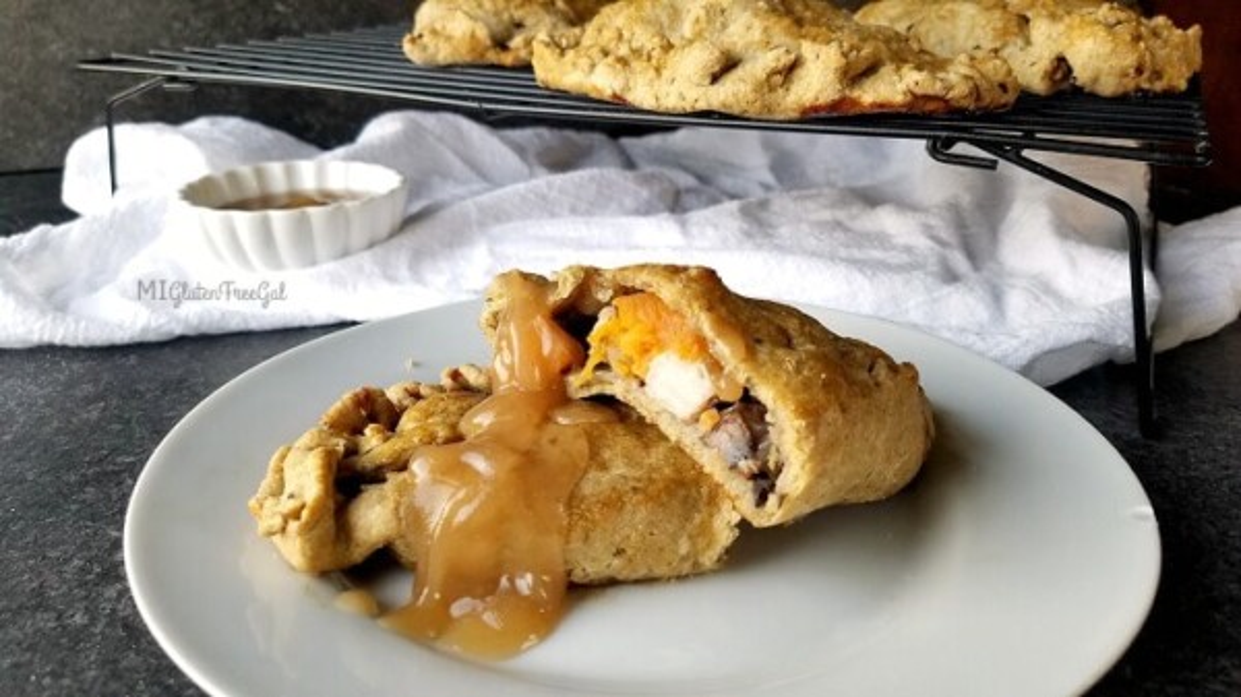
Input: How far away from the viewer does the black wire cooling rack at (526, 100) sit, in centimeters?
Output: 55.0 cm
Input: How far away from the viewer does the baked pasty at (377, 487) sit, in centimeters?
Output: 44.2 cm
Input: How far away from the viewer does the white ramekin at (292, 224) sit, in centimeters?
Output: 60.7 cm
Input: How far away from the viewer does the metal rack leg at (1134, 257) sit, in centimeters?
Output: 51.0 cm
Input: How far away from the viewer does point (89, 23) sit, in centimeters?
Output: 77.0 cm
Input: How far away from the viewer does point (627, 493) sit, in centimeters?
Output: 44.2 cm
